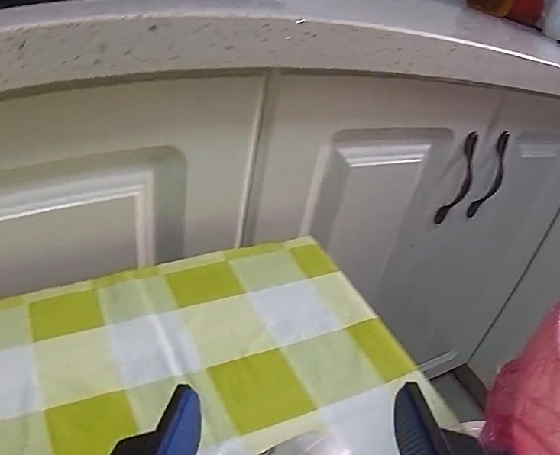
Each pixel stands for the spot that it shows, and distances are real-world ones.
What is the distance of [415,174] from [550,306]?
0.497 m

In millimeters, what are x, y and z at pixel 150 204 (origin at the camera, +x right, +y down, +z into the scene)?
(-105, -20, 375)

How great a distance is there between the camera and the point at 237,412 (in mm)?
280

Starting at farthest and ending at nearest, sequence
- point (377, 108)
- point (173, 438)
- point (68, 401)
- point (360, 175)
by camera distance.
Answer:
point (360, 175)
point (377, 108)
point (68, 401)
point (173, 438)

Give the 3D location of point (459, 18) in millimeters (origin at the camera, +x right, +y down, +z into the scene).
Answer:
(224, -274, 533)

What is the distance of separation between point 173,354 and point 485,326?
31.16 inches

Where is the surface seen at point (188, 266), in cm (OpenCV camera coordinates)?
(-7.5, 3.1, 38.3)

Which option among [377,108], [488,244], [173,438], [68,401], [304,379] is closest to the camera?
[173,438]

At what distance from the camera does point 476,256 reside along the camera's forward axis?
0.693 metres

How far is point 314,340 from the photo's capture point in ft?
1.115

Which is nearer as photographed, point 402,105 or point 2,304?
point 2,304

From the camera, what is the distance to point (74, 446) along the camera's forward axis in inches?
9.39

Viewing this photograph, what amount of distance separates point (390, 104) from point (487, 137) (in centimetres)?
17.3

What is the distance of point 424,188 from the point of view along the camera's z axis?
525mm

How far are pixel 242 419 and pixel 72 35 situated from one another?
9.97 inches

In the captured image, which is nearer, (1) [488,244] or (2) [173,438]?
(2) [173,438]

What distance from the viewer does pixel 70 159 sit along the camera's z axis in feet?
1.031

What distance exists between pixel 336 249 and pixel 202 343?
23.6 cm

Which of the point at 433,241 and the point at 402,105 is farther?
the point at 433,241

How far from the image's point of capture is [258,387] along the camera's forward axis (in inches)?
11.71

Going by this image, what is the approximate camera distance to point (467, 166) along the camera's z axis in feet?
1.697

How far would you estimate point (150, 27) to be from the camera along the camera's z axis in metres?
0.258

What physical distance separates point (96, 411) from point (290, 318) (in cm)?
16.0
